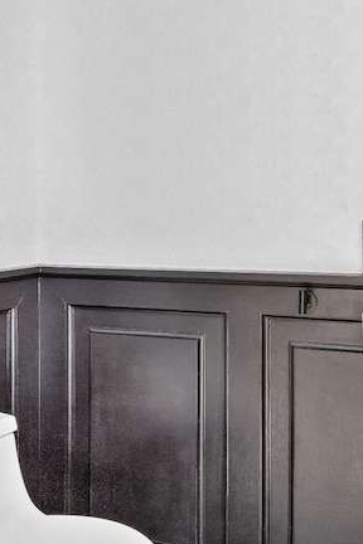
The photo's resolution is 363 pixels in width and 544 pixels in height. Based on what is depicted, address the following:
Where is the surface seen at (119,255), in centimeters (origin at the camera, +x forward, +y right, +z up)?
(193, -18, 5)

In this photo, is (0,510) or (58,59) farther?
(58,59)

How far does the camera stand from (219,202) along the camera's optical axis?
178 cm

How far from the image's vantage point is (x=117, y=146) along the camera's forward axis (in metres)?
1.91

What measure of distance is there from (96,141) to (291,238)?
665mm

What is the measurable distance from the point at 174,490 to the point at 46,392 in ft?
1.56

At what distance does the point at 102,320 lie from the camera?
194 cm

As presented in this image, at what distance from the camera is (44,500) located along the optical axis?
6.47 feet

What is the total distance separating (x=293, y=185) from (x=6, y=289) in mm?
838

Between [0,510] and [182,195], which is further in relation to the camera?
[182,195]

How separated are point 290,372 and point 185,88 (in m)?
0.83

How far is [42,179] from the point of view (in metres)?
2.03

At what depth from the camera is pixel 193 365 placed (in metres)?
1.82

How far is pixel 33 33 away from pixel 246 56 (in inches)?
27.2

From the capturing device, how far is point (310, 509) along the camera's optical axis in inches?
66.4

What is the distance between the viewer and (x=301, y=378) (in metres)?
1.69

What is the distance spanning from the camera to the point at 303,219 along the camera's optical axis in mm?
1678

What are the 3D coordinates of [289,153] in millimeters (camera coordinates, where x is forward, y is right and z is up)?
(1679, 285, 315)

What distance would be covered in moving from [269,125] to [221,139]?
142 mm

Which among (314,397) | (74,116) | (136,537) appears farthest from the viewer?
(74,116)

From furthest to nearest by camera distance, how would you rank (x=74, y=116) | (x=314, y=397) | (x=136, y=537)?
(x=74, y=116) → (x=314, y=397) → (x=136, y=537)

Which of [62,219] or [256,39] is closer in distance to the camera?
[256,39]

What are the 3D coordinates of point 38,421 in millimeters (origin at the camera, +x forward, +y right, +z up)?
(1985, -409, -431)
